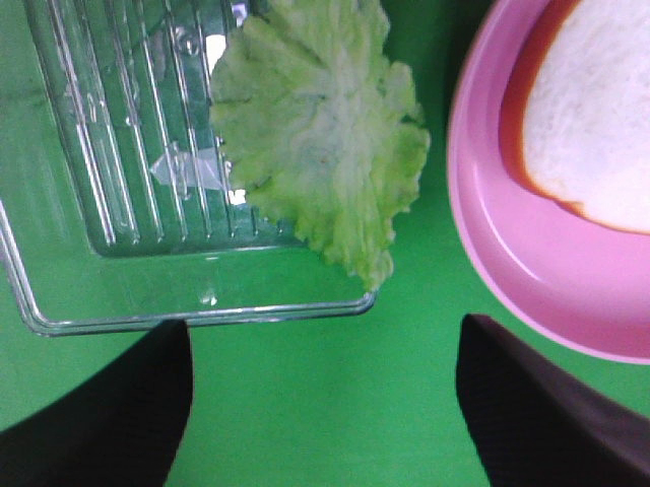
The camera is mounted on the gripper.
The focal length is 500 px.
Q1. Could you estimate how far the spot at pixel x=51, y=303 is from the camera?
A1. About 19.3 centimetres

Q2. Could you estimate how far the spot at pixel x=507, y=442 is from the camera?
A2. About 9.6 centimetres

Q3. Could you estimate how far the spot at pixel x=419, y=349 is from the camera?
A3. About 26.1 centimetres

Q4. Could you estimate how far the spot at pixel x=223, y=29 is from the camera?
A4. About 19.7 centimetres

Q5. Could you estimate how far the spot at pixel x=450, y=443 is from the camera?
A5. About 28.8 centimetres

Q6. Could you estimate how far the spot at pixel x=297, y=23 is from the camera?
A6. About 18.2 centimetres

